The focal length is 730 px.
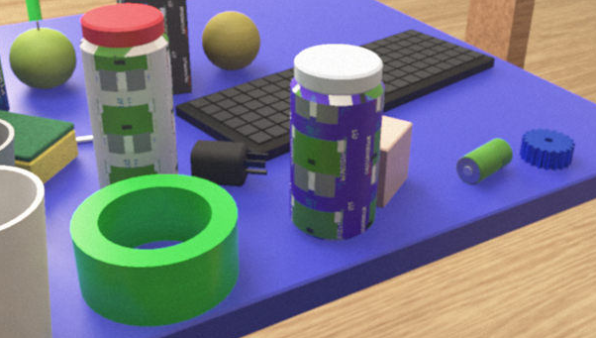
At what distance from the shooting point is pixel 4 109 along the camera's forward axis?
2.352 ft

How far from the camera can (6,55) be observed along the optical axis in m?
0.871

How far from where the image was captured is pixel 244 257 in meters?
0.539

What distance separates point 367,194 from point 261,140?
0.152 meters

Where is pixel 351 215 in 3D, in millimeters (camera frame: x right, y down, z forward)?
(40, 34, 541)

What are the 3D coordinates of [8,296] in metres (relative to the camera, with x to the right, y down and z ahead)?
(-0.153, 0.067, 0.395)

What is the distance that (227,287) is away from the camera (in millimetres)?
498

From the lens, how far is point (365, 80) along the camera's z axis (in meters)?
0.492

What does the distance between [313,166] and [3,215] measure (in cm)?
20.5

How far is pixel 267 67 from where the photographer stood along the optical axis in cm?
84.9

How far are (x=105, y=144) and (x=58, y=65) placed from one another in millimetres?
242

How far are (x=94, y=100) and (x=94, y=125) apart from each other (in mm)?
23

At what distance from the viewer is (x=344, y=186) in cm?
52.6

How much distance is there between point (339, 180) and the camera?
20.59 inches

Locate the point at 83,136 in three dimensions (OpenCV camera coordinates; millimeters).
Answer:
(-202, -31, 698)

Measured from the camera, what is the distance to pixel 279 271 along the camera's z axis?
52.5 centimetres
